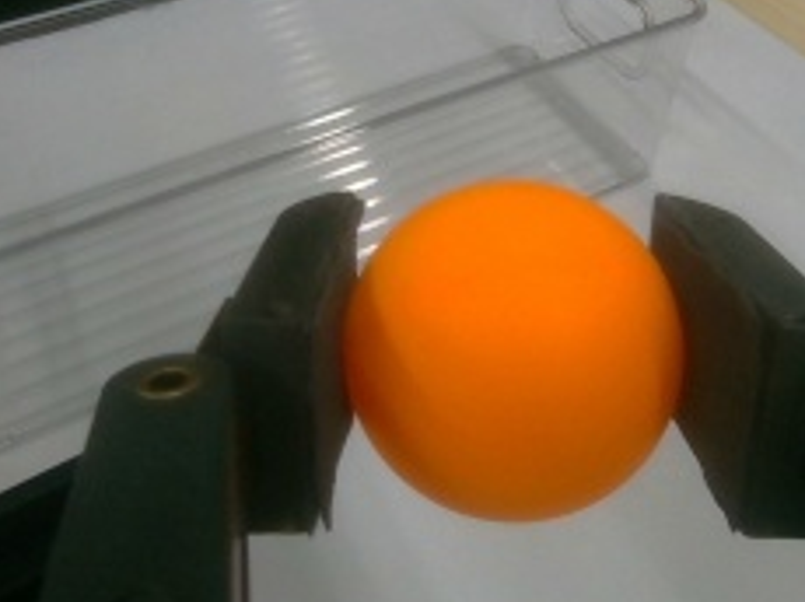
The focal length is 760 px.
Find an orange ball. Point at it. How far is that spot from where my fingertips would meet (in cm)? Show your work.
Where the fingertips would meet: pixel (492, 243), depth ~ 11.2 cm
Orange ball: pixel (512, 323), depth ~ 7.3 cm
Forward = object depth - fingertip depth = 7.3 - 11.2 = -3.9 cm
Right of the fingertips ~ -0.1 cm
Down from the fingertips ~ 0.5 cm
Distance = sqrt(forward**2 + right**2 + down**2) = sqrt((-3.9)**2 + (-0.1)**2 + 0.5**2) = 3.9 cm
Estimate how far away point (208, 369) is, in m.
0.068
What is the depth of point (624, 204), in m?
0.281
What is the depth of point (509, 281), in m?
0.073
